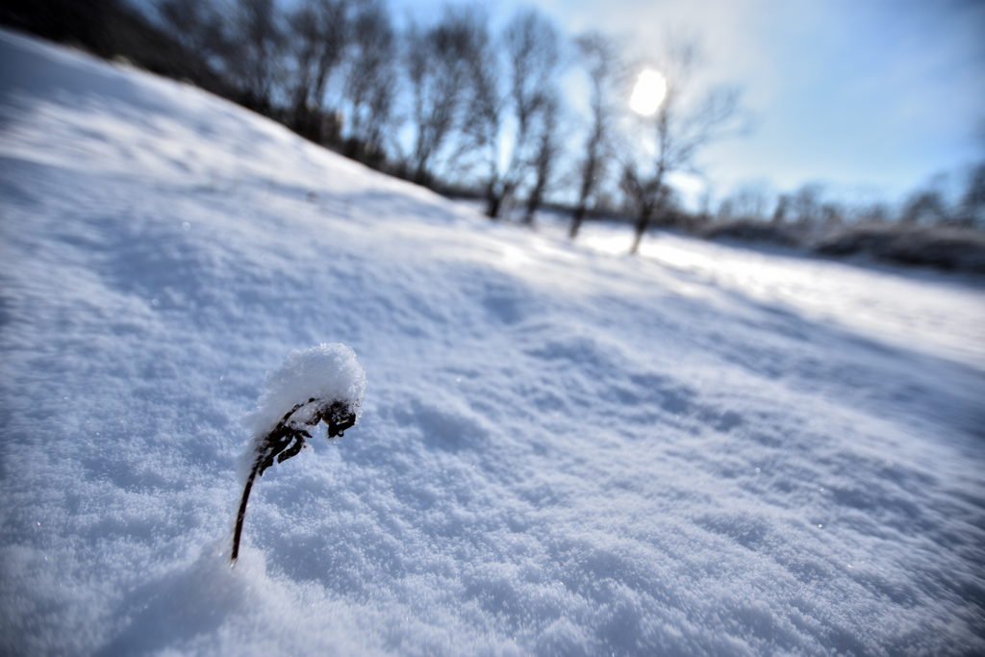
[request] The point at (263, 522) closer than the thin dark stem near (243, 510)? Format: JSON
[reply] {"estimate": false}
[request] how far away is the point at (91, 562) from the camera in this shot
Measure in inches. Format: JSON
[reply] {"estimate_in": 8.2}
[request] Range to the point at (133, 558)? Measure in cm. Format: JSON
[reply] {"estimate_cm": 21.3}
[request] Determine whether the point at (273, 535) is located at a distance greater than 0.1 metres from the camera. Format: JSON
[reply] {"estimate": true}
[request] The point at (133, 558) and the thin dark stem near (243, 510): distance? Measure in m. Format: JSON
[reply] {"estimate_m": 0.064}
